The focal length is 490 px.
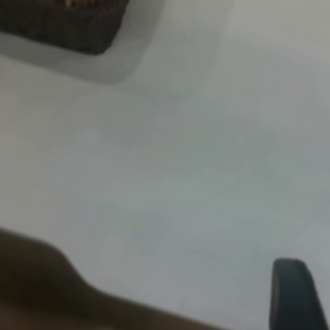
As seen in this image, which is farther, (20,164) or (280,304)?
(20,164)

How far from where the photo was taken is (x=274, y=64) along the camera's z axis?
1.584 ft

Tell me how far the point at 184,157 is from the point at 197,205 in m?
0.046

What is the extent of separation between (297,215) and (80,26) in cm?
24.4

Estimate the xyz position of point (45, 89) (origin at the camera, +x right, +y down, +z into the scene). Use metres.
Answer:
(-0.111, -0.071, 0.471)

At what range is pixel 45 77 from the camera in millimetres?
476

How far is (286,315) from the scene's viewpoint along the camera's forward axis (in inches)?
3.75

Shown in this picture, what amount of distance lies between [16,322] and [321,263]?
0.870 metres

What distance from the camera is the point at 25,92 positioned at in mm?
470

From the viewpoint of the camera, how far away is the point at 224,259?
412 mm

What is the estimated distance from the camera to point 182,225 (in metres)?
0.423

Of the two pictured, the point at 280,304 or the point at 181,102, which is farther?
the point at 181,102

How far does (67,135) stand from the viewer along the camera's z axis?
0.454 meters

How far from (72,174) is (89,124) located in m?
0.051

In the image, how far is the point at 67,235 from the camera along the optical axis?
1.378 ft

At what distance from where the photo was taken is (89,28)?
1.371 feet

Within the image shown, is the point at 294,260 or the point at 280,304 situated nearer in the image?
the point at 280,304

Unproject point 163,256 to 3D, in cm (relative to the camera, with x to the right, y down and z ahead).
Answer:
(-0.1, 7.6, 41.3)

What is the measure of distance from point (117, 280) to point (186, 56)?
0.733 feet

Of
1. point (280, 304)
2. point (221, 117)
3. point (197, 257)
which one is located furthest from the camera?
point (221, 117)

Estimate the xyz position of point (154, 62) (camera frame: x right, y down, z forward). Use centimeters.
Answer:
(-1.0, -10.0, 48.3)

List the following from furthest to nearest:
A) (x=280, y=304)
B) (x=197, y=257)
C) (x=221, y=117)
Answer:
(x=221, y=117)
(x=197, y=257)
(x=280, y=304)

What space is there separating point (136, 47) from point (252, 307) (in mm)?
266
